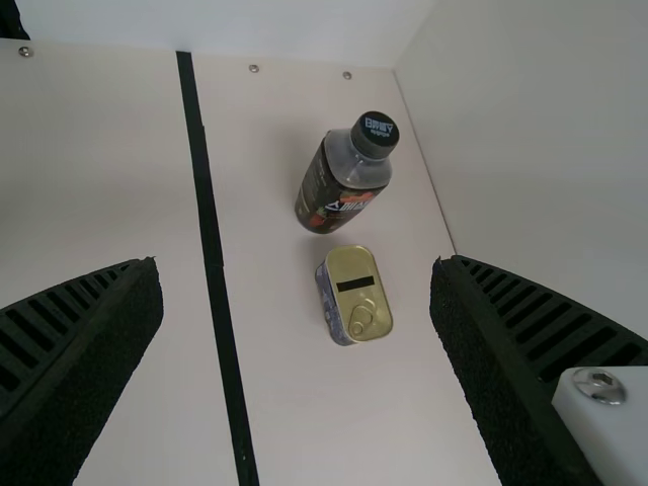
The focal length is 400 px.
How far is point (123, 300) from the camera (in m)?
0.092
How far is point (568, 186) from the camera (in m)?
0.384
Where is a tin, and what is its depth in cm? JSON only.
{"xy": [353, 295], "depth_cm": 40.9}
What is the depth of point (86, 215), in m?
0.394
